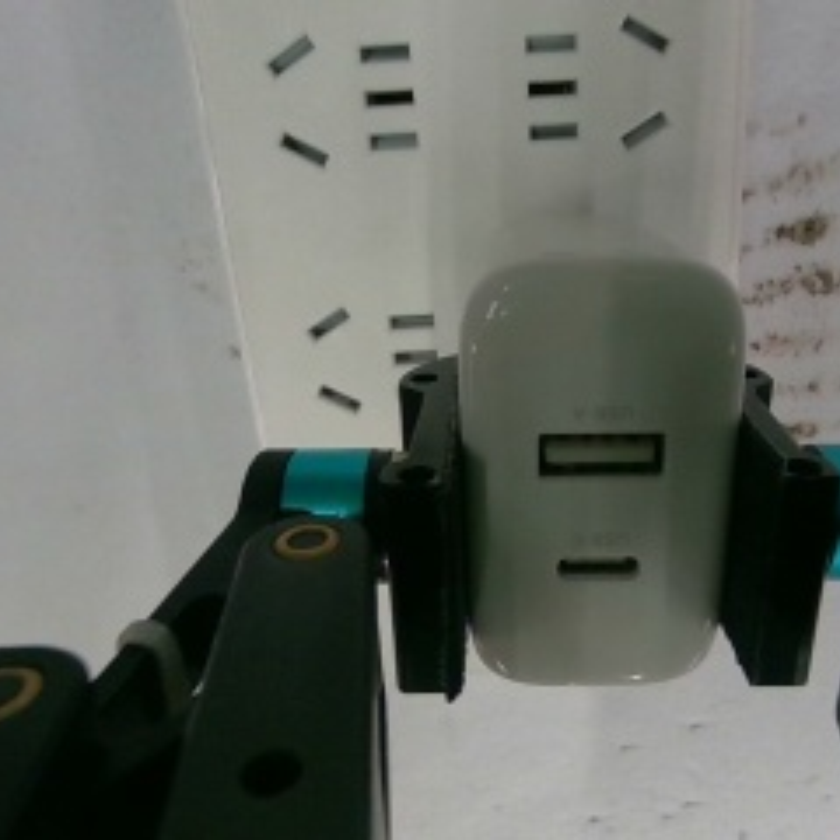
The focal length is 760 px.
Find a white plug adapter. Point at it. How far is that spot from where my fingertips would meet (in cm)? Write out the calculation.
Where the fingertips would meet: pixel (562, 477), depth ≈ 11.2 cm
White plug adapter: pixel (603, 337), depth ≈ 8.9 cm
Forward = object depth - fingertip depth = 8.9 - 11.2 = -2.3 cm
Right of the fingertips ≈ 0.3 cm
Down from the fingertips ≈ -1.8 cm
Straight-line distance = √(forward² + right² + down²) = √((-2.3)² + 0.3² + (-1.8)²) = 2.9 cm
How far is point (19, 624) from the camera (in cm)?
18.8
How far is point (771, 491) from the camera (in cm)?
8.5
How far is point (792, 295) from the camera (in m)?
0.159
